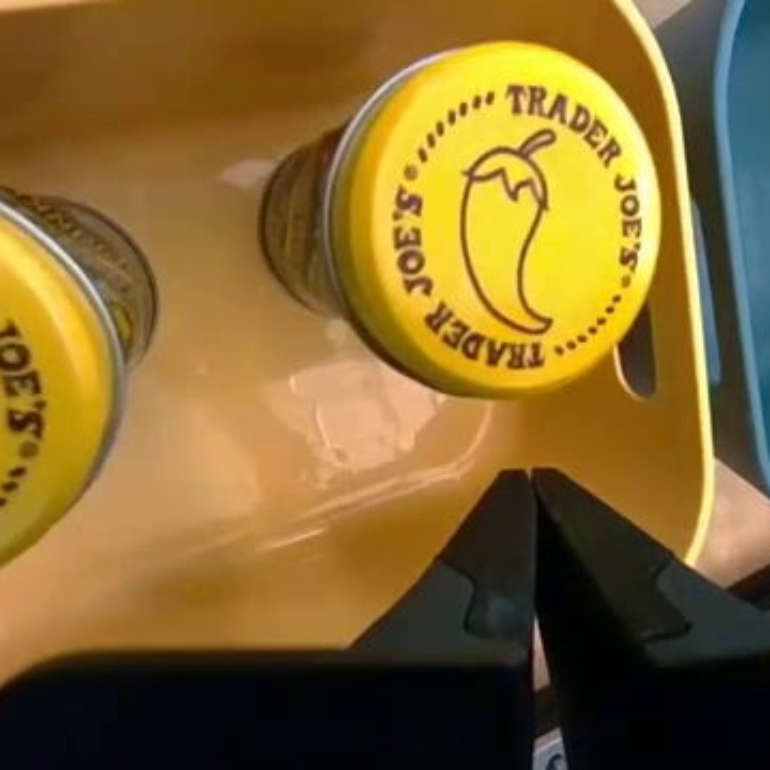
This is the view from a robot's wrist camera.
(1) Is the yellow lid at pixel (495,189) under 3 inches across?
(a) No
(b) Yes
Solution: (b)
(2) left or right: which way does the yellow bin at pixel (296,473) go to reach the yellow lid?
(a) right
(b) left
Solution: (a)
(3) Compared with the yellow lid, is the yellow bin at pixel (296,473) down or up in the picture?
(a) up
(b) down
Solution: (b)
